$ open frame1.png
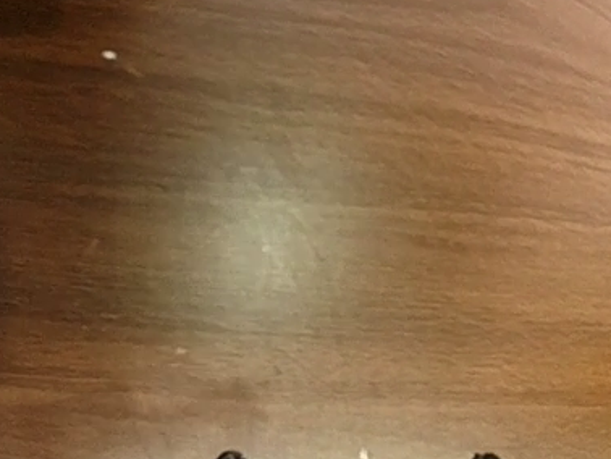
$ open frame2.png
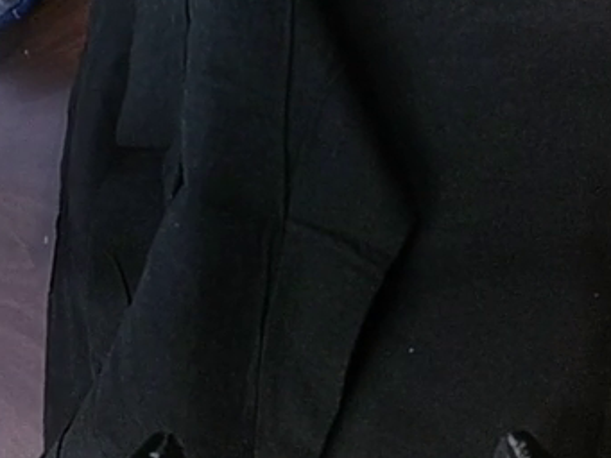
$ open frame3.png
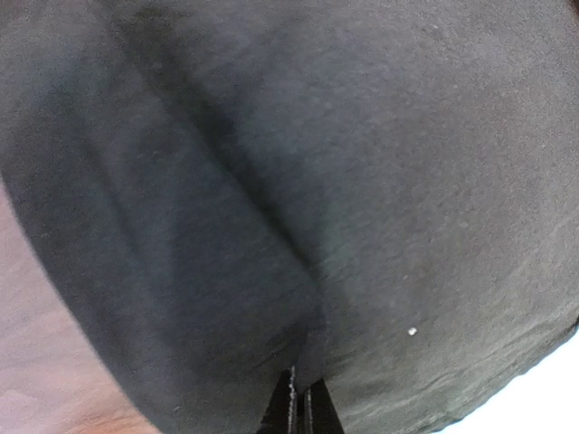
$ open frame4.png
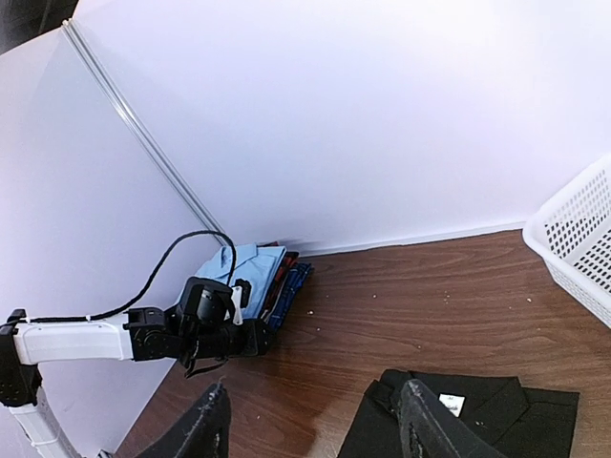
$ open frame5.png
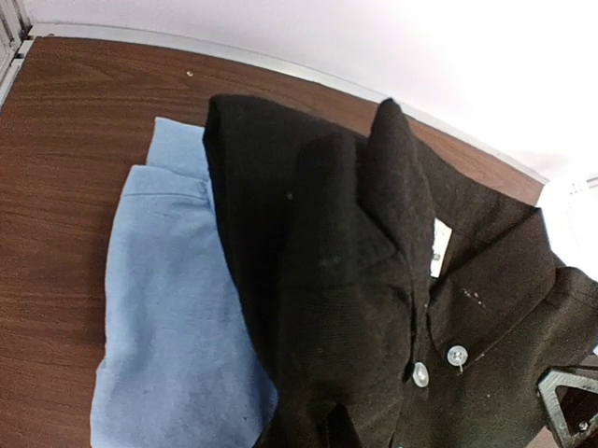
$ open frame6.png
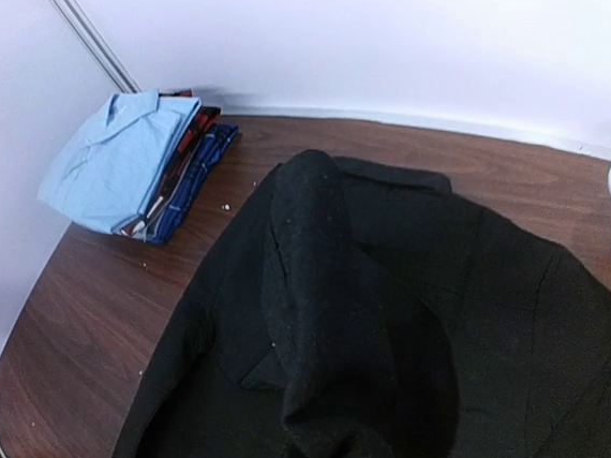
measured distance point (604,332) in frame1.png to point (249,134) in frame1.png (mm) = 178
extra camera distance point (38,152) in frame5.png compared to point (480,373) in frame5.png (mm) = 62
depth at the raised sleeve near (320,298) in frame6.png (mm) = 203
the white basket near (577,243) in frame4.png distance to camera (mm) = 379
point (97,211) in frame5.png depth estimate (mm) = 232
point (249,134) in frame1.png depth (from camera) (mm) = 166
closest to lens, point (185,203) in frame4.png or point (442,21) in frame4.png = point (442,21) in frame4.png
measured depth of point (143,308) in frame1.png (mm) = 153
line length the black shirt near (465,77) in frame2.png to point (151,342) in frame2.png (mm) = 116
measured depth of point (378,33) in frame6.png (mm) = 386
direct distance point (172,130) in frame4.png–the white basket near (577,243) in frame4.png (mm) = 926
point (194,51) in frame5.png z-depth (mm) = 298
